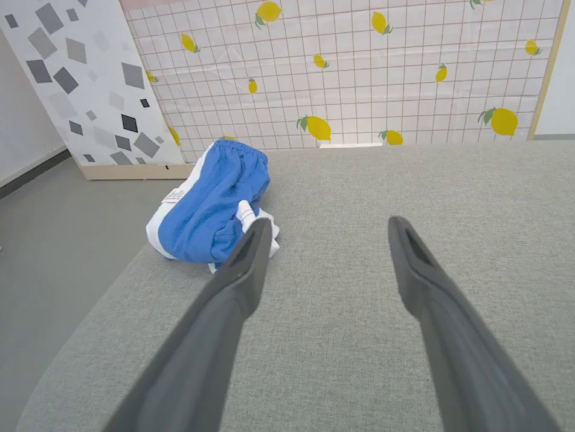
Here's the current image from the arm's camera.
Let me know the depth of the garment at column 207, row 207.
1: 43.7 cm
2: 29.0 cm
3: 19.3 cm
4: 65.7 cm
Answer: 2
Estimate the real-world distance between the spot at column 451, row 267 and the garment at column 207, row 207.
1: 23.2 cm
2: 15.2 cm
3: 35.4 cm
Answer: 1
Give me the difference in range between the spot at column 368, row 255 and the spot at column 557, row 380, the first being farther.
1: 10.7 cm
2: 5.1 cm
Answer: 1
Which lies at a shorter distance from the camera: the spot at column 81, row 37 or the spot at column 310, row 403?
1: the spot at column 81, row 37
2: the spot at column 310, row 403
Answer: 2
